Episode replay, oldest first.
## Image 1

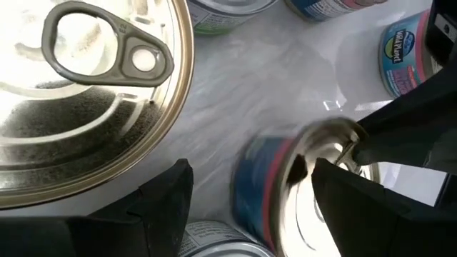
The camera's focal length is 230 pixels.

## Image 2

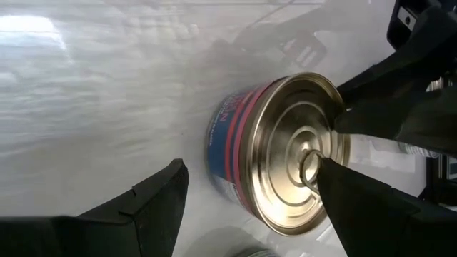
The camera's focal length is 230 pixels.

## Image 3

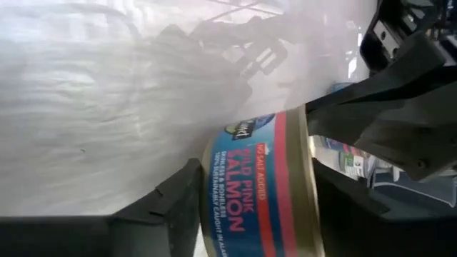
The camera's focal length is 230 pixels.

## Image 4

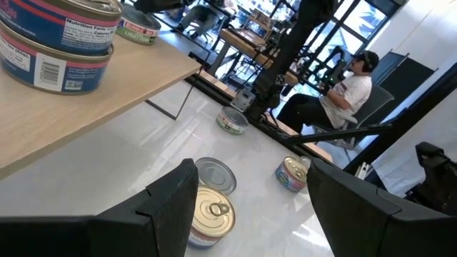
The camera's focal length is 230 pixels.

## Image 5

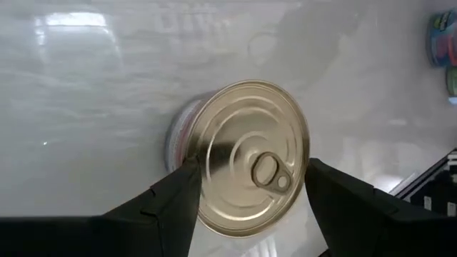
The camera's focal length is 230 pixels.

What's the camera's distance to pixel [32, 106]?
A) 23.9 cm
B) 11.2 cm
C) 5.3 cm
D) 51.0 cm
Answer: B
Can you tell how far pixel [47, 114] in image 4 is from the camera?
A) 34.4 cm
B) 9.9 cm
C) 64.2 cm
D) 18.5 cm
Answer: D
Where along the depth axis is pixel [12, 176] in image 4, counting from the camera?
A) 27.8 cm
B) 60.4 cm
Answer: A
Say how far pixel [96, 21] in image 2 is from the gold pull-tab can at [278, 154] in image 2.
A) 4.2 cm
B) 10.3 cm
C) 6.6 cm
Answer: B
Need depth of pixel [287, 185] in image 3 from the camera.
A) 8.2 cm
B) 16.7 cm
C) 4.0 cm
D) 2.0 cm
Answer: A
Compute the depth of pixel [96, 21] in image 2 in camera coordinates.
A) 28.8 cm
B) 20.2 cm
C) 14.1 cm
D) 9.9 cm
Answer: D
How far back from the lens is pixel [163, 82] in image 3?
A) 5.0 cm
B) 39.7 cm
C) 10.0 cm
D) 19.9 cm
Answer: C
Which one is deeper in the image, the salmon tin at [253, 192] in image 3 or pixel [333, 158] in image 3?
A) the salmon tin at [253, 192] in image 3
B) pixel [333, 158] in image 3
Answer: B
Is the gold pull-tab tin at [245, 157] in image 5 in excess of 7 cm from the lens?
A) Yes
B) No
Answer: A
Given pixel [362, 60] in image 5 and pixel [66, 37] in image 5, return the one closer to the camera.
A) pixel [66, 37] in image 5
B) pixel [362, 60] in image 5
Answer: A
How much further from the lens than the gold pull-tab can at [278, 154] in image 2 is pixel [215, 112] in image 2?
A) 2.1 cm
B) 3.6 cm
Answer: A
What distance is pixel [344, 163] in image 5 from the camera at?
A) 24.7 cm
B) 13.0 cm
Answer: A
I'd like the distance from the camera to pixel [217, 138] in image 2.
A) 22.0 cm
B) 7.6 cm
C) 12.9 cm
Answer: C
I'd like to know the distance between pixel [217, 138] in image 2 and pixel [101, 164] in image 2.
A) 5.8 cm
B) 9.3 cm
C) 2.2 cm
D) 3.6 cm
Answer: A
